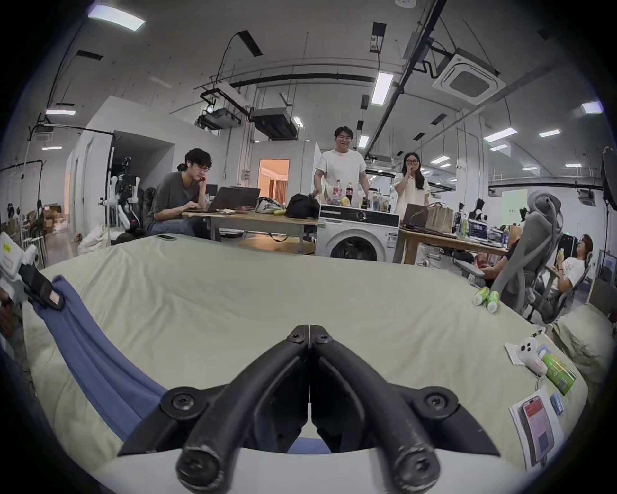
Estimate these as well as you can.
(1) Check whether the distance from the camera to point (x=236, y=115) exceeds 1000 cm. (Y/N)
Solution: N
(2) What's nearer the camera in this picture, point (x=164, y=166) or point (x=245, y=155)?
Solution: Point (x=164, y=166)
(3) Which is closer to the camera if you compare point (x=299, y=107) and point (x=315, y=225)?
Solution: Point (x=315, y=225)
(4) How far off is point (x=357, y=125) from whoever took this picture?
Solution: 655 cm
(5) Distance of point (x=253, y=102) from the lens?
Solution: 453 cm
